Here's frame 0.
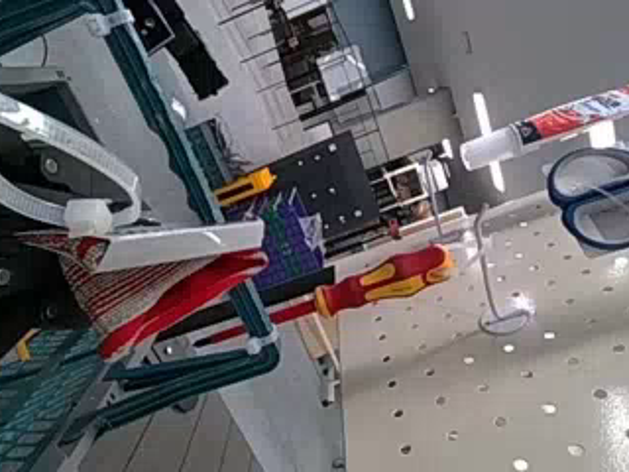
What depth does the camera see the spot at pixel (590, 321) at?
290 millimetres.
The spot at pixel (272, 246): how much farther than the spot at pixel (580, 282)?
2346 millimetres.
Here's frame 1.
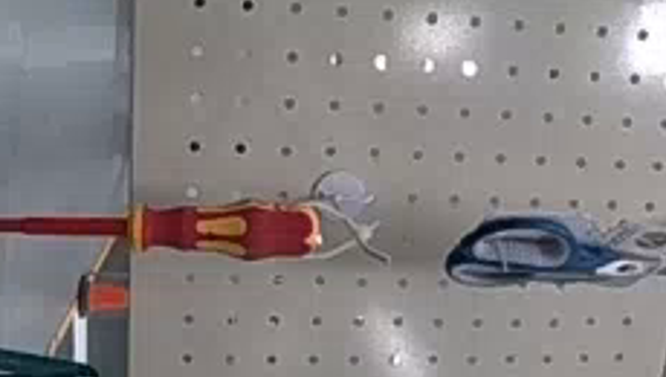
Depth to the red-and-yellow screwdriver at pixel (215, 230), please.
330 millimetres.
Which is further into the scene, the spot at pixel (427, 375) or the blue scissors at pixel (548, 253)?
The spot at pixel (427, 375).
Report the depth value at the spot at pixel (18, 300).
1774 millimetres.
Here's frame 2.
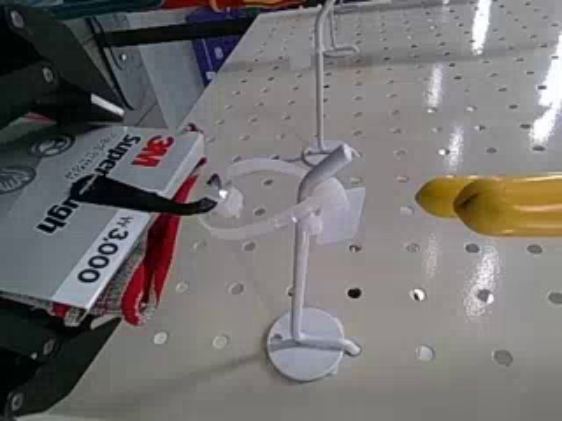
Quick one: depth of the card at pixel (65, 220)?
105 millimetres.
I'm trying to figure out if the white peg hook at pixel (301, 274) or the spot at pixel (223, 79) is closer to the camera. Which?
The white peg hook at pixel (301, 274).
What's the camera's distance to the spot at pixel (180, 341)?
173 millimetres.
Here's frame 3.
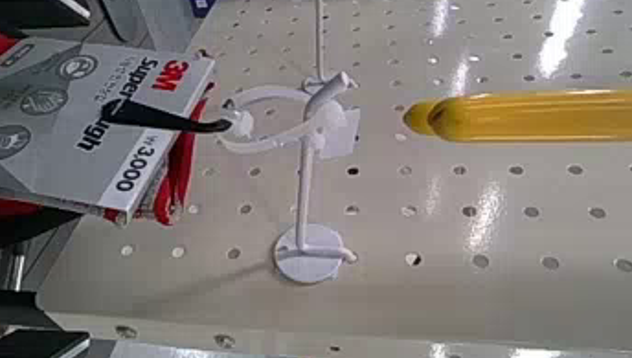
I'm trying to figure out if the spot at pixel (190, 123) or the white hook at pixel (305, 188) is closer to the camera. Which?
The spot at pixel (190, 123).
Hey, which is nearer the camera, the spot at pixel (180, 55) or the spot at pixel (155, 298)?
The spot at pixel (180, 55).
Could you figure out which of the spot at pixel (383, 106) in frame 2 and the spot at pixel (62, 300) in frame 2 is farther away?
The spot at pixel (383, 106) in frame 2.
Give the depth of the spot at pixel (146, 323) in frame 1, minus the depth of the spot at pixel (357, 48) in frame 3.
83 millimetres.
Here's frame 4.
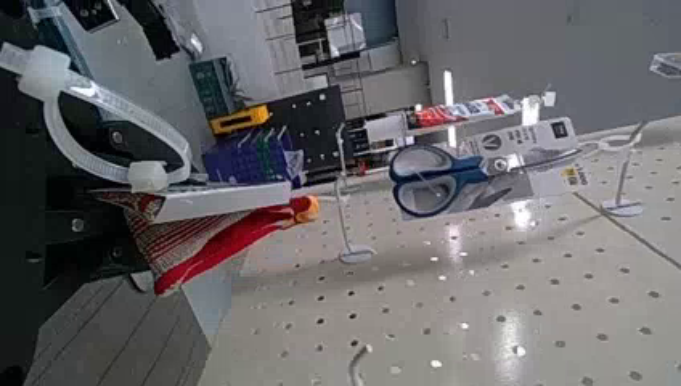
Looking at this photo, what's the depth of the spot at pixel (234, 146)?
2582 millimetres.
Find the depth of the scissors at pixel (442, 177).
320 millimetres.
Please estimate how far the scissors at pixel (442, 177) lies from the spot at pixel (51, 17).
298 millimetres.
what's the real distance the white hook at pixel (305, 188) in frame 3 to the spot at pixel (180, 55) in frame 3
72 millimetres.
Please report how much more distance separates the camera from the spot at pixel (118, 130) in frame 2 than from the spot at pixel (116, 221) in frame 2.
32 millimetres.
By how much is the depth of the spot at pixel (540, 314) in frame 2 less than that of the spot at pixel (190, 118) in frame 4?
2414 millimetres.
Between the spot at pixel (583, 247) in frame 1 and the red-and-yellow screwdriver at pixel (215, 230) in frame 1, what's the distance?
199 millimetres.
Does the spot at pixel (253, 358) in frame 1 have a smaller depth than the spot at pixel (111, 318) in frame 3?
No.
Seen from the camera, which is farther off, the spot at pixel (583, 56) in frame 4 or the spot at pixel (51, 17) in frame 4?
The spot at pixel (583, 56) in frame 4.
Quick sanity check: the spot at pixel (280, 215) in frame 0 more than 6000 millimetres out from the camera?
No.
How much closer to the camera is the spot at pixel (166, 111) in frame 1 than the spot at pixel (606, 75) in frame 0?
2207 millimetres.
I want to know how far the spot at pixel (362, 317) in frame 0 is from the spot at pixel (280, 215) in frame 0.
2208 millimetres.
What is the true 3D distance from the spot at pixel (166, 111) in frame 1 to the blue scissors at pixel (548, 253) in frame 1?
235 millimetres.
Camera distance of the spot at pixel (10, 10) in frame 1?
1600 millimetres.
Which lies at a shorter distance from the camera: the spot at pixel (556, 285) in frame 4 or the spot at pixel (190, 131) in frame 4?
The spot at pixel (556, 285) in frame 4.
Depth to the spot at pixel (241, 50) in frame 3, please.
345 millimetres.
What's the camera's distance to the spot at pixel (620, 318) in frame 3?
162 millimetres.
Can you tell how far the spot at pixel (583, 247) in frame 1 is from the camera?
356 millimetres.
